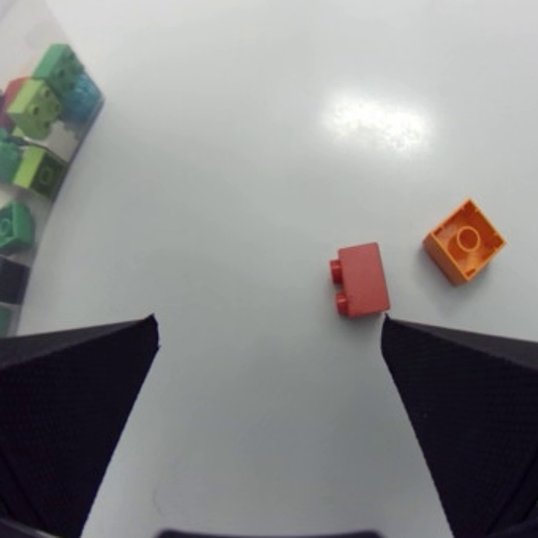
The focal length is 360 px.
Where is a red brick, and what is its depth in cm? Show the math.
Position in the image: (361, 280)
Edge pixels: (353, 245), (364, 315)
Span in the image = sqrt((364 - 353)**2 + (315 - 245)**2) = 71 px
True span ~ 3.2 cm
Distance = focal length * true span / span in the image = 360 * 3.2 / 71 = 16.2 cm
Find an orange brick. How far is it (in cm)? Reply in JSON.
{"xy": [464, 241], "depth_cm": 16.8}
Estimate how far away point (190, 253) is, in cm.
20.9
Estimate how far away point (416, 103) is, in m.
0.21
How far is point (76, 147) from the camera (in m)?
0.25
